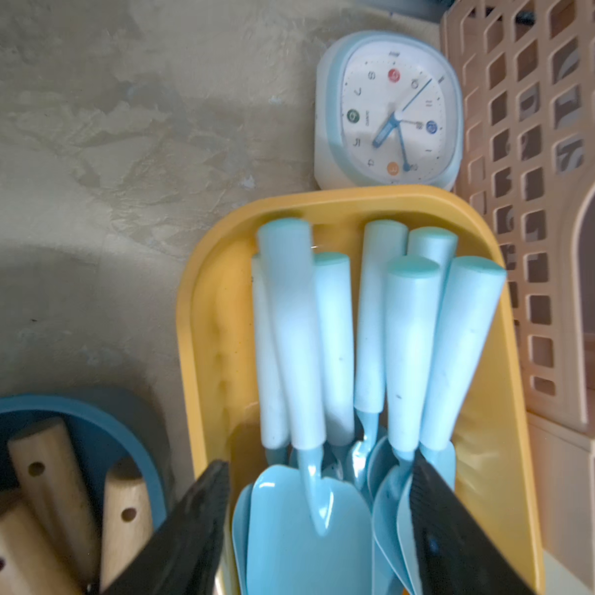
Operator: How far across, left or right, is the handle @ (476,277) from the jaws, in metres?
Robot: right 0.068
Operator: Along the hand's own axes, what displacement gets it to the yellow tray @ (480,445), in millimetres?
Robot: right 91, down 77, forward 73
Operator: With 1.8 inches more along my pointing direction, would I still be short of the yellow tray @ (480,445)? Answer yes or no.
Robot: yes
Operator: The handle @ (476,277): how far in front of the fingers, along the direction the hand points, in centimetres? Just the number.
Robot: 7.3
